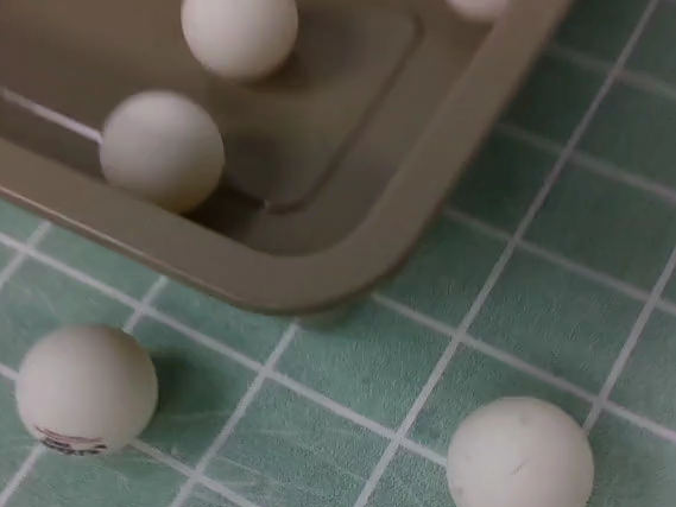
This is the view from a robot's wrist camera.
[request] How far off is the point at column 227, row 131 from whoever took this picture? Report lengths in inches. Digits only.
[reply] 13.7
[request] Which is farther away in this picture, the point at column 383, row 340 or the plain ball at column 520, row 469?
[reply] point at column 383, row 340
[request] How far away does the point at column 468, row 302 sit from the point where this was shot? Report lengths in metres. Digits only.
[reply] 0.312
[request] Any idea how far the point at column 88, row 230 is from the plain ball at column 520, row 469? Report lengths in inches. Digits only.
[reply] 4.5
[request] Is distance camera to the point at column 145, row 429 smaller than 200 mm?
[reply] no
